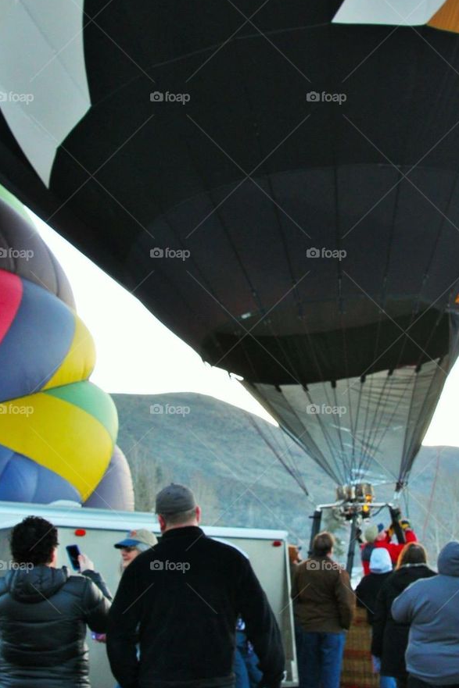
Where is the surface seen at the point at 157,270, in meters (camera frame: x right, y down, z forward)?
(-0.72, -0.73, 8.89)

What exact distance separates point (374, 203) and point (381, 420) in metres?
2.23

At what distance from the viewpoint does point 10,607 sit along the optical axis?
3212 mm

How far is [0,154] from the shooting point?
959cm

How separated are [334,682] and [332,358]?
11.1ft

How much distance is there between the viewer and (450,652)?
13.6 feet

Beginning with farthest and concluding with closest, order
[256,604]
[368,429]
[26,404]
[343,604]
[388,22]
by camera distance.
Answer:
1. [26,404]
2. [368,429]
3. [388,22]
4. [343,604]
5. [256,604]

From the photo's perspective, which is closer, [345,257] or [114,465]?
[345,257]

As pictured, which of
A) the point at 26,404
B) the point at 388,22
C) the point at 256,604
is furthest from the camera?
the point at 26,404

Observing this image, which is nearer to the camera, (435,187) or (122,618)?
(122,618)

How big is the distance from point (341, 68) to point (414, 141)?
0.91m

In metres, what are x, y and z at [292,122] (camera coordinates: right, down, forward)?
(0.55, -1.92, 7.71)

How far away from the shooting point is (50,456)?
34.4ft

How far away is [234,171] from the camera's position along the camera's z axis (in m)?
7.99

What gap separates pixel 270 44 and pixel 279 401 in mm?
3572

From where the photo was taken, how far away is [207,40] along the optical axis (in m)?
7.53

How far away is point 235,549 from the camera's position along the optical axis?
118 inches

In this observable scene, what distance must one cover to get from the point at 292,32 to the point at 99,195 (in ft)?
8.38

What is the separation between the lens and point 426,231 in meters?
8.05

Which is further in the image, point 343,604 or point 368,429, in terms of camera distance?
point 368,429

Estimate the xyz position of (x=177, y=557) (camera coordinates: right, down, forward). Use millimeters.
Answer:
(-173, 720, 2962)

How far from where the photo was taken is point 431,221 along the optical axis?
8.03 metres

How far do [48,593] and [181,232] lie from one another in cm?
567
